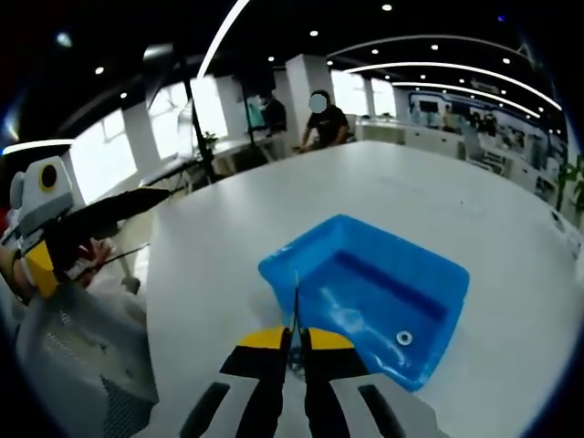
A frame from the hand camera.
Is the surface at (180, 245) more in the foreground than the container at (365, 287)? True or false? Answer: False.
Is the surface at (292, 137) more in the foreground than the surface at (169, 274)? True or false? Answer: False.
Is the surface at (279, 351) more in the foreground than the surface at (201, 107)? True or false? Answer: True.
Is the surface at (343, 149) more in the foreground than the surface at (441, 333)? True or false? Answer: False.
